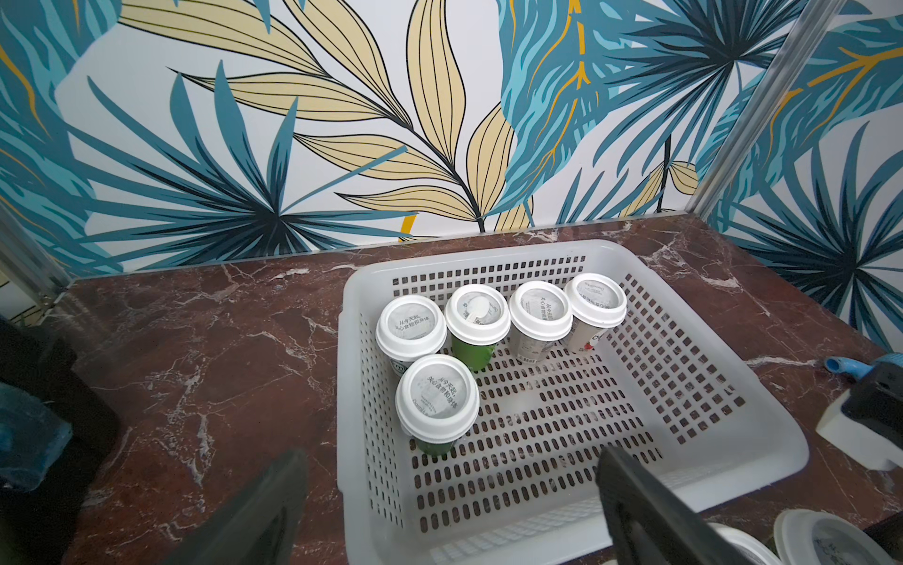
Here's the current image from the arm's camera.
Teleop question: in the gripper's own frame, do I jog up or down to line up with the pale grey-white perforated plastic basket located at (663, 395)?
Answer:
down
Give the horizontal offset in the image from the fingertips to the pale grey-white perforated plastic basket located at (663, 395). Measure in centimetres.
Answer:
23.2cm to the right
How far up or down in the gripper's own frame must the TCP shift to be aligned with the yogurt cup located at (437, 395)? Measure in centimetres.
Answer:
11.9cm down
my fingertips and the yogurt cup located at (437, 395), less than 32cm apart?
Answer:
yes
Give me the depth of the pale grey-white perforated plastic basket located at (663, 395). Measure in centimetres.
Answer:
34.6cm
